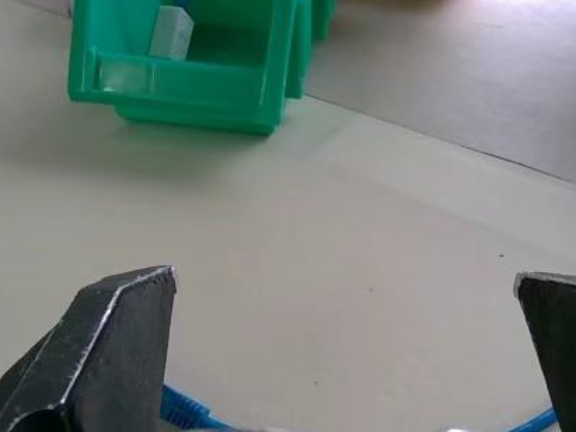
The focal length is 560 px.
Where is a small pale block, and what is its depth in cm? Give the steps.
Pixel: (170, 32)
Endpoints: (154, 29), (189, 36)
Span in pixels = sqrt((189 - 154)**2 + (36 - 29)**2) = 36 px
Real span ~ 2.3 cm
Distance from the camera = focal length * real span / span in pixels = 560 * 2.3 / 36 = 35.8 cm
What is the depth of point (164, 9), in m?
0.361
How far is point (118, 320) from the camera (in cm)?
7.2
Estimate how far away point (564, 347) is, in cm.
8.7
